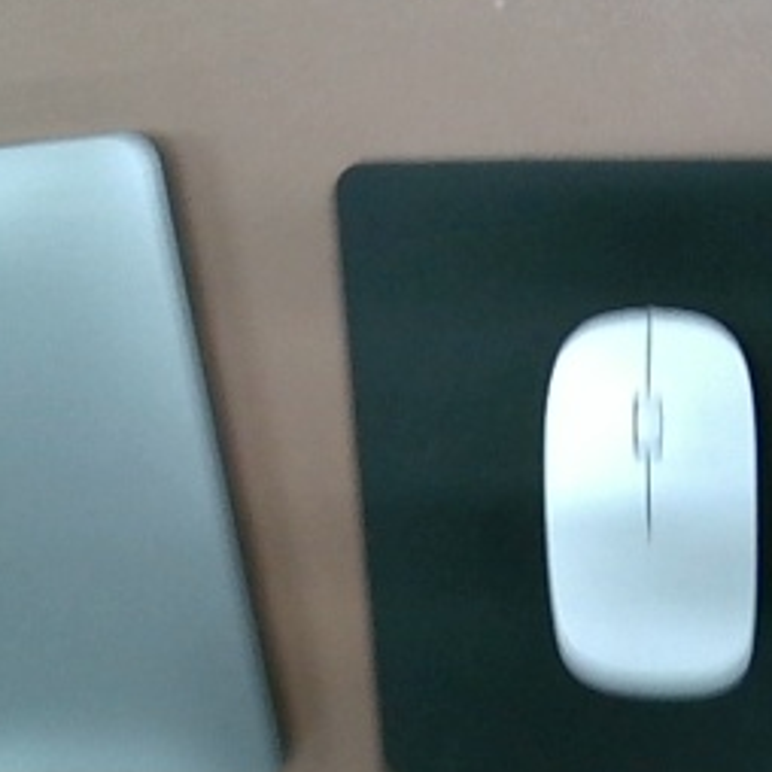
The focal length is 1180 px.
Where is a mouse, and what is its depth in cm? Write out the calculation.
Pixel: (648, 393)
Edges: (545, 503), (755, 503)
Apparent size = 755 - 545 = 210 px
Actual size ≈ 6.0 cm
Distance = focal length * actual size / apparent size = 1180 * 6.0 / 210 = 33.7 cm
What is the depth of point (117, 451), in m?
0.352
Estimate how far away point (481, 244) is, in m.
0.325
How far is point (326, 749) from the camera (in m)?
0.390
